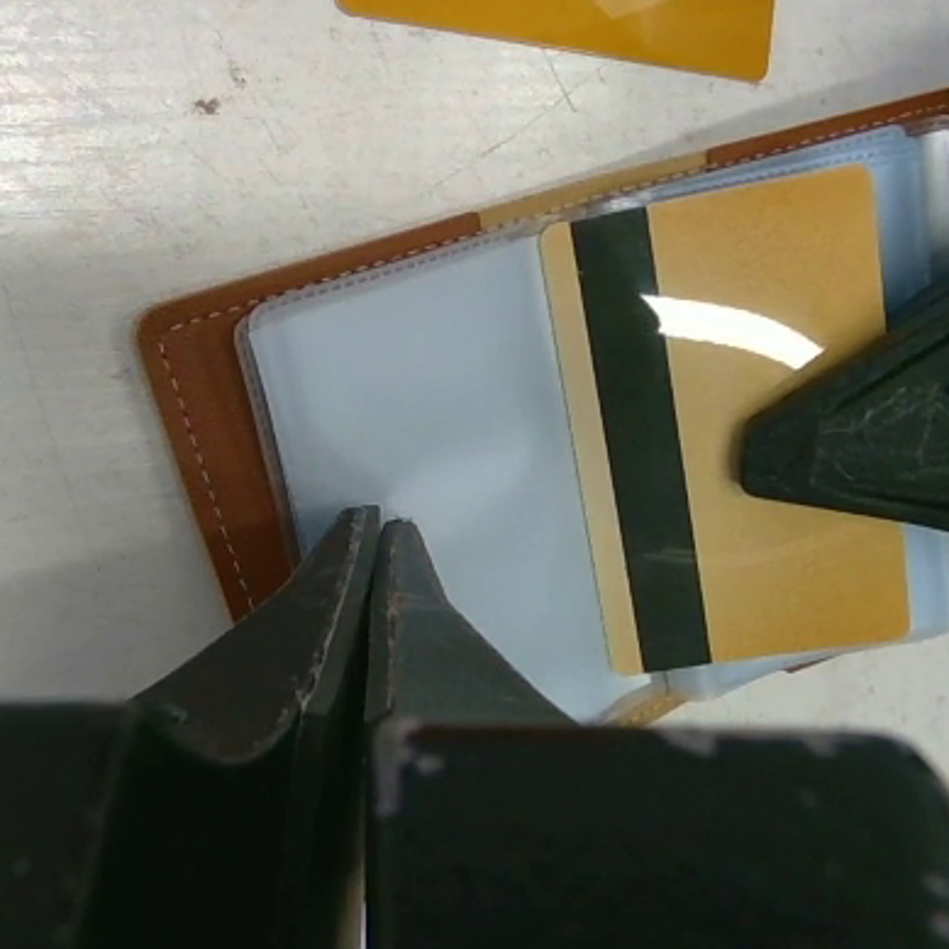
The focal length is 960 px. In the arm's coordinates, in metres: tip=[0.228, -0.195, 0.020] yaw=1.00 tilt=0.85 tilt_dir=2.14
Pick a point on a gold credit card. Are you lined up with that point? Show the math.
Gold credit card: pixel (698, 306)
Going straight down, the gripper lands at: (354, 524)
Error right in the picture ≈ 0.057 m
Error up in the picture ≈ 0.035 m
Picture right, in the arm's axes = (cos(yaw), sin(yaw)) = (cos(1.00), sin(1.00)) = (0.540, 0.841)
Picture up, in the arm's axes = (-sin(yaw), cos(yaw)) = (-0.841, 0.540)
Move = error right × picture right + error up × picture up = 0.057 × (0.540, 0.841) + 0.035 × (-0.841, 0.540) = (0.001, 0.067) m
Goal = tip + move = (0.228, -0.195) + (0.001, 0.067) = (0.229, -0.128) m
Length of the move = √(0.001² + 0.067²) = 0.067 m
Lined up (within 0.02 m)? 0.067 ≥ 0.02, so no
